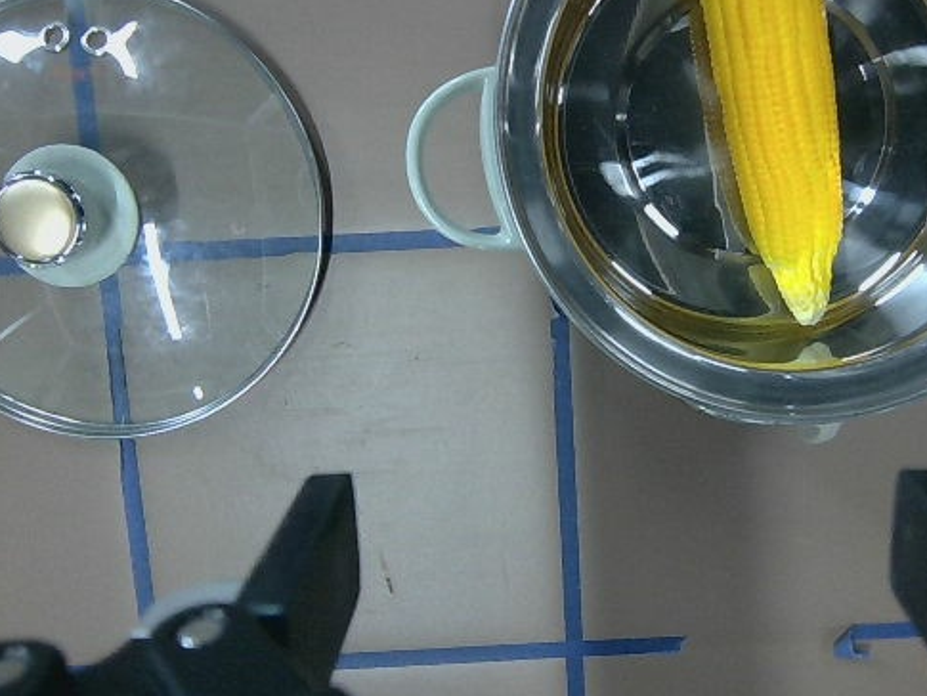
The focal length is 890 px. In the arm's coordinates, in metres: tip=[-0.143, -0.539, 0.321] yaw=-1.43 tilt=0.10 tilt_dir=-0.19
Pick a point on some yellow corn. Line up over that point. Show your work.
Yellow corn: pixel (773, 92)
Where the gripper would land: (583, 326)
Gap right in the picture ≈ 0.081 m
Gap up in the picture ≈ 0.092 m
Picture right, in the arm's axes = (cos(yaw), sin(yaw)) = (cos(-1.43), sin(-1.43)) = (0.140, -0.990)
Picture up, in the arm's axes = (-sin(yaw), cos(yaw)) = (0.990, 0.140)
Move = gap right × picture right + gap up × picture up = 0.081 × (0.140, -0.990) + 0.092 × (0.990, 0.140) = (0.102, -0.067) m
Goal = tip + move = (-0.143, -0.539) + (0.102, -0.067) = (-0.041, -0.606) m
Distance to move = √(0.102² + (-0.067)²) = 0.122 m
Already lined up (within 0.02 m)? 0.122 ≥ 0.02, so no
